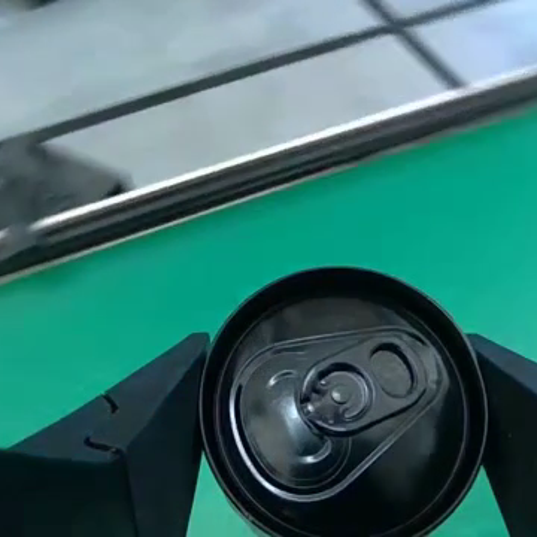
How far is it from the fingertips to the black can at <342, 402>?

About 0.7 inches.

